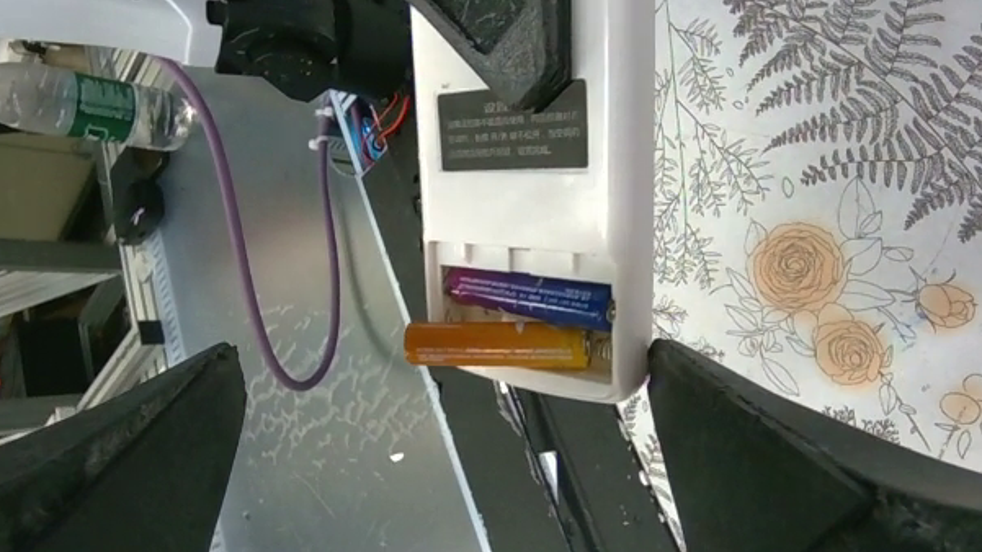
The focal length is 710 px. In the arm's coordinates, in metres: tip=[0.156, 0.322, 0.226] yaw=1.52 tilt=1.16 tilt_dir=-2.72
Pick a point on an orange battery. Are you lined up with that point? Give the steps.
Orange battery: at (497, 343)
Going straight down, the gripper lands at: (481, 351)
Gap right in the image ≈ 0.003 m
Gap up in the image ≈ 0.002 m
Image right, in the arm's axes = (cos(yaw), sin(yaw)) = (cos(1.52), sin(1.52)) = (0.051, 0.999)
Image up, in the arm's axes = (-sin(yaw), cos(yaw)) = (-0.999, 0.051)
Move = gap right × image right + gap up × image up = 0.003 × (0.051, 0.999) + 0.002 × (-0.999, 0.051) = (-0.002, 0.003) m
Target = tip + move = (0.156, 0.322) + (-0.002, 0.003) = (0.154, 0.325) m
Length of the move = √((-0.002)² + 0.003²) = 0.004 m
Lined up (within 0.02 m)? 0.004 < 0.02, so yes
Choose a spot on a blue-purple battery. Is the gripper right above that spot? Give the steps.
Blue-purple battery: at (566, 302)
Going straight down, the gripper lands at: (481, 351)
Gap right in the image ≈ 0.019 m
Gap up in the image ≈ 0.011 m
Image right, in the arm's axes = (cos(yaw), sin(yaw)) = (cos(1.52), sin(1.52)) = (0.051, 0.999)
Image up, in the arm's axes = (-sin(yaw), cos(yaw)) = (-0.999, 0.051)
Move = gap right × image right + gap up × image up = 0.019 × (0.051, 0.999) + 0.011 × (-0.999, 0.051) = (-0.010, 0.020) m
Target = tip + move = (0.156, 0.322) + (-0.010, 0.020) = (0.146, 0.342) m
Length of the move = √((-0.010)² + 0.020²) = 0.022 m
Lined up (within 0.02 m)? 0.022 ≥ 0.02, so no
